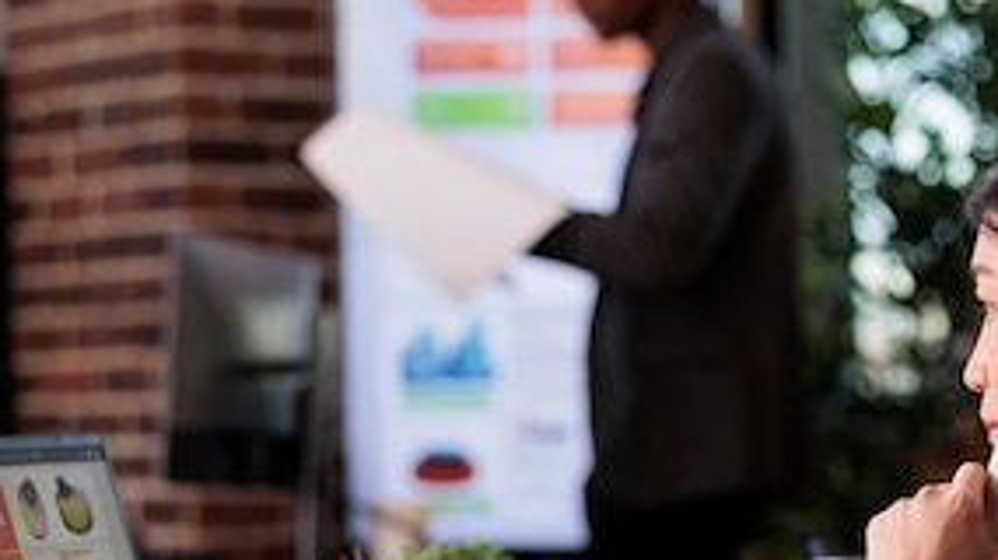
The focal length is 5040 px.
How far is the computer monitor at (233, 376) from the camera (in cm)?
706.2
